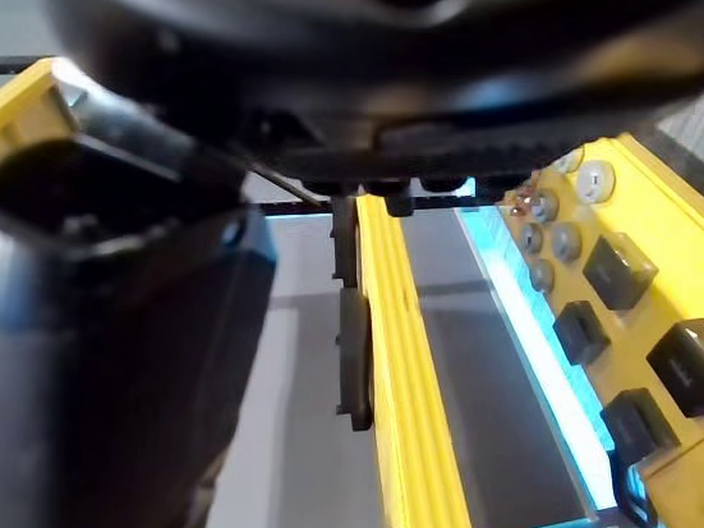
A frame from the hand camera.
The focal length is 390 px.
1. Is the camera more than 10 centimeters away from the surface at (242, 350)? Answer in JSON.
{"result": false}
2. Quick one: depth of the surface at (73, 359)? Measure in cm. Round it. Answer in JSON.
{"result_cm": 5}
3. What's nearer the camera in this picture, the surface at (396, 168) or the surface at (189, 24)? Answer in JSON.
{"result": "surface at (189, 24)"}
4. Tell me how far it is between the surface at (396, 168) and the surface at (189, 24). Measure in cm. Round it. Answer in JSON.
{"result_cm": 4}
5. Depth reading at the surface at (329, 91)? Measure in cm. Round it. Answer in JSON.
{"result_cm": 5}
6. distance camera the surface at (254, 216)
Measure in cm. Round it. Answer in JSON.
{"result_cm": 6}
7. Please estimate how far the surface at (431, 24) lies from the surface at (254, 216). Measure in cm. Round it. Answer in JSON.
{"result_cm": 4}
